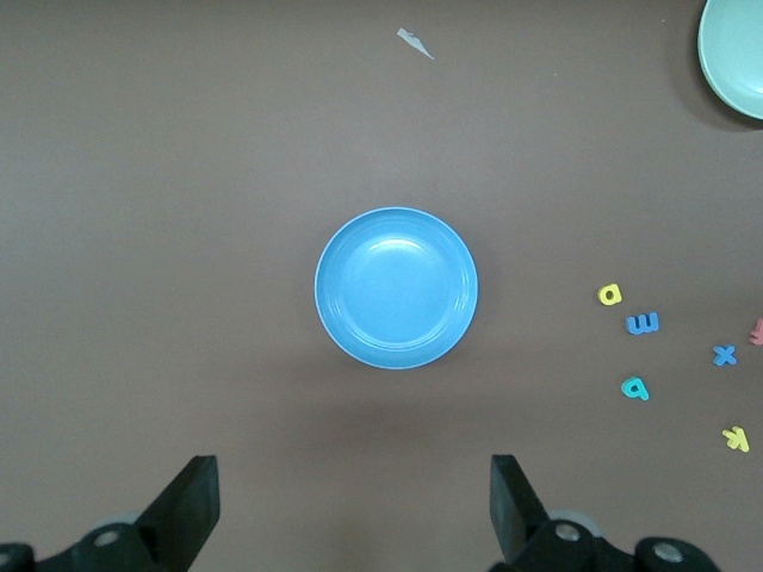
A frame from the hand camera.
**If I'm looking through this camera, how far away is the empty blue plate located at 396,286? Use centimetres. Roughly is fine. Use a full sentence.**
The z-distance from the camera to the empty blue plate located at 396,286 is 58 centimetres.

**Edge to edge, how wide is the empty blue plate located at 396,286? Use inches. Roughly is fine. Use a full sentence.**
Side to side, the width of the empty blue plate located at 396,286 is about 8 inches.

